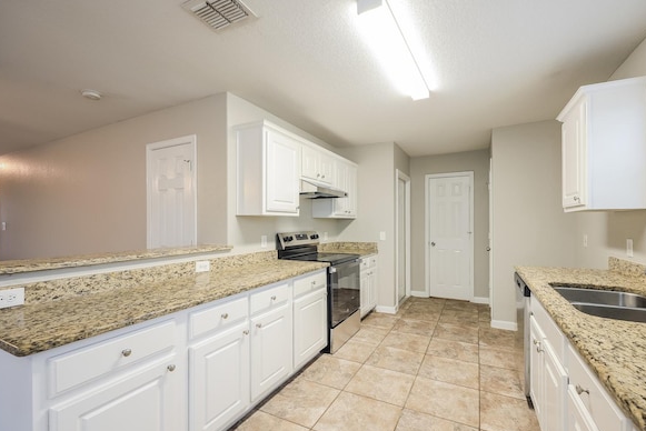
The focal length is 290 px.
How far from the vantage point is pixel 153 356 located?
1.38 metres

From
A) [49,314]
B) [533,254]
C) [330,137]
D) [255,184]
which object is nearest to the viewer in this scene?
[49,314]

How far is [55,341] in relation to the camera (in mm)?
1040

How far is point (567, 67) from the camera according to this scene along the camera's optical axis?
2.13 metres

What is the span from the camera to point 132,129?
3.36m

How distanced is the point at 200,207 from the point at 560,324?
8.91ft

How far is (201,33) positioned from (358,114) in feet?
5.72

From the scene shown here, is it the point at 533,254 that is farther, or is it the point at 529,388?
the point at 533,254

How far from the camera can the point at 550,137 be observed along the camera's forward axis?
323 centimetres

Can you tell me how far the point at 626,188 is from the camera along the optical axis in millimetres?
1722

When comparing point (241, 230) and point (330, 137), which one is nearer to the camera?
point (241, 230)

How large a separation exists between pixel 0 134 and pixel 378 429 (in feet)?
18.4

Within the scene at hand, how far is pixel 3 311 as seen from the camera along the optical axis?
1.35 metres

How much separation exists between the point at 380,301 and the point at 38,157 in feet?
18.2

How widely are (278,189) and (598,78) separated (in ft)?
9.14

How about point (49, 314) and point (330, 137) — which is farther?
point (330, 137)

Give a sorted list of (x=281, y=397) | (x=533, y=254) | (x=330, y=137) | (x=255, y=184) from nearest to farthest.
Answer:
(x=281, y=397)
(x=255, y=184)
(x=533, y=254)
(x=330, y=137)

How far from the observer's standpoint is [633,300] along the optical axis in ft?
5.37

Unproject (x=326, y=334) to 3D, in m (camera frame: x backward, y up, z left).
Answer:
(-2.85, -1.17, -0.04)

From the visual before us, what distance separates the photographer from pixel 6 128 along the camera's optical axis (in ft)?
12.3

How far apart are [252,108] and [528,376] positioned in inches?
126

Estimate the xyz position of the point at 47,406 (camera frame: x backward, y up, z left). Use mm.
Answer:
(-1042, -666, 960)

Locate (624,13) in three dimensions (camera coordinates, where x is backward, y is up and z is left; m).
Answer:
(-1.59, 1.12, -1.68)
